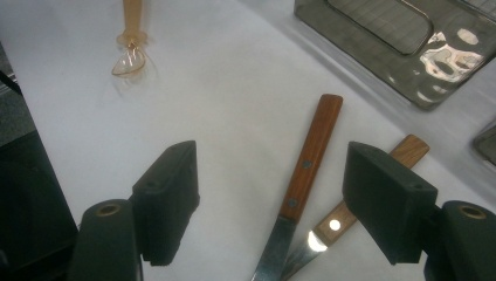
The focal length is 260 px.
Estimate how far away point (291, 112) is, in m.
0.196
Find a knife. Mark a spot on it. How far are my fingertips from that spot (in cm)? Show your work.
Where the fingertips would meet: at (267, 155), depth ≈ 11.2 cm
Knife: at (270, 262), depth ≈ 14.4 cm
Ahead = object depth − fingertip depth = 14.4 − 11.2 = 3.2 cm
Right of the fingertips ≈ 0.4 cm
Down from the fingertips ≈ 6.3 cm
Distance = √(ahead² + right² + down²) = √(3.2² + 0.4² + 6.3²) = 7.1 cm
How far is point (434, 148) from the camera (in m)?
0.179
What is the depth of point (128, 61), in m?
0.226
